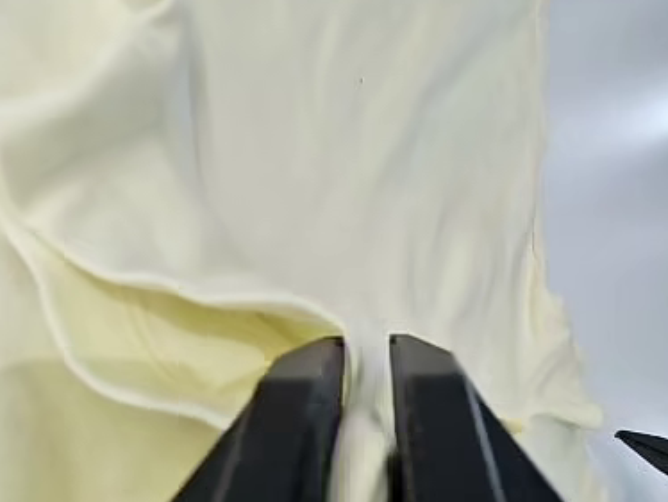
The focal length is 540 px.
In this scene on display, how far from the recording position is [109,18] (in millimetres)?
166

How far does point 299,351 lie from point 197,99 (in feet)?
0.391

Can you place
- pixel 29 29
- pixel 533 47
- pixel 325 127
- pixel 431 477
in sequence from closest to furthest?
pixel 431 477 → pixel 29 29 → pixel 325 127 → pixel 533 47

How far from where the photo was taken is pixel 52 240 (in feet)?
0.442

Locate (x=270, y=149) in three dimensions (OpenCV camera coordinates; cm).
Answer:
(-2.1, -3.4, 19.8)

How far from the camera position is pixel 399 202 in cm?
23.1

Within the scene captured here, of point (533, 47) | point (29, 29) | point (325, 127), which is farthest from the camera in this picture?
point (533, 47)

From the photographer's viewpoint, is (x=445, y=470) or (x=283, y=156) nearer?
(x=445, y=470)

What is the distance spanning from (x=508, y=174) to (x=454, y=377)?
0.234m

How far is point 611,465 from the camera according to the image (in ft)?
0.972

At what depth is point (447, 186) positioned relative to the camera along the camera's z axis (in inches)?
9.98

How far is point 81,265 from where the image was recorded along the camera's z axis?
0.133m

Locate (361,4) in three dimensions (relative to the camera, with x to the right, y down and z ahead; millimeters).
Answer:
(13, -101, 248)

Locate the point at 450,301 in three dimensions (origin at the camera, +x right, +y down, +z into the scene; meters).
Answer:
(0.052, 0.022, 0.235)

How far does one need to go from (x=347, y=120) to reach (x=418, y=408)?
17.2cm

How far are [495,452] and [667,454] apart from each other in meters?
0.260

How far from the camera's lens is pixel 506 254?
0.267 meters

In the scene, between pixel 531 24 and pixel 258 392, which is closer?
pixel 258 392

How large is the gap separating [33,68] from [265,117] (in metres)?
0.069

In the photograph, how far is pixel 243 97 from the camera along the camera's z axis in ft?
0.646

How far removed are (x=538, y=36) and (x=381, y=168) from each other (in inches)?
7.16

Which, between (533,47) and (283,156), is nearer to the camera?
(283,156)

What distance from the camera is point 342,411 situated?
0.073m
